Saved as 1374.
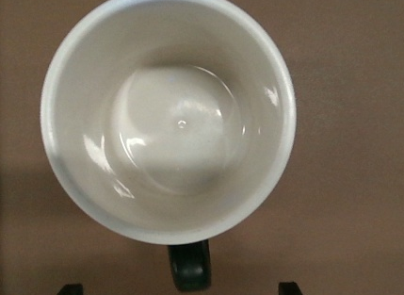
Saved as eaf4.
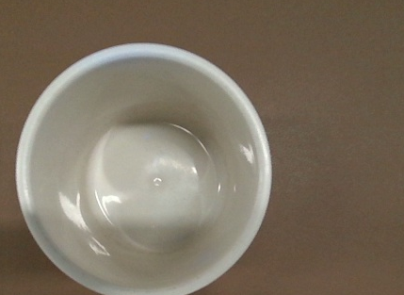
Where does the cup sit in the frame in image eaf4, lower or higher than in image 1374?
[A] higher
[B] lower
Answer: [B]
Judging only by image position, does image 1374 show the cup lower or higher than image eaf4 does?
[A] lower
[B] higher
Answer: [B]
